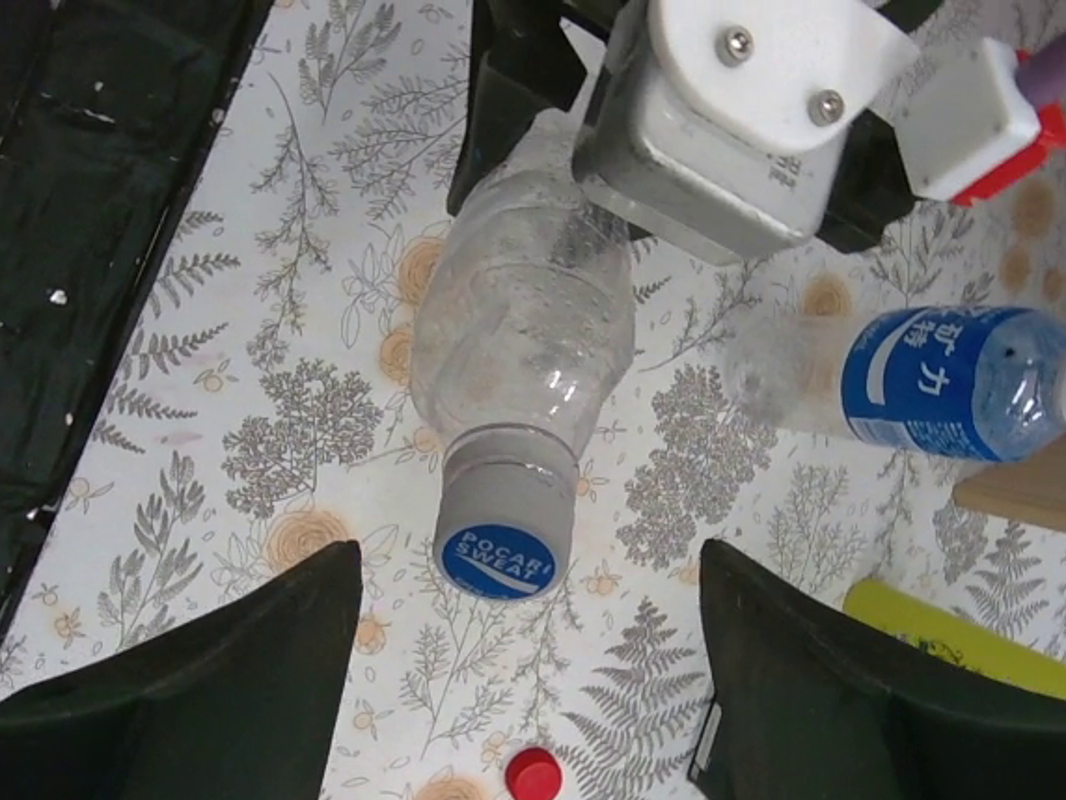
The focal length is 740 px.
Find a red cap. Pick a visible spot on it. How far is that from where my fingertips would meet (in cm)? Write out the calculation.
Where the fingertips would meet: at (526, 550), depth ≈ 14.9 cm
Red cap: at (535, 774), depth ≈ 41.0 cm
Ahead = object depth − fingertip depth = 41.0 − 14.9 = 26.1 cm
Right of the fingertips ≈ 0.3 cm
Down from the fingertips ≈ 16.0 cm
Distance = √(ahead² + right² + down²) = √(26.1² + 0.3² + 16.0²) = 30.6 cm
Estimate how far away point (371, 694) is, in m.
0.38
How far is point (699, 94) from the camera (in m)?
0.11
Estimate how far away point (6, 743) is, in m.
0.05
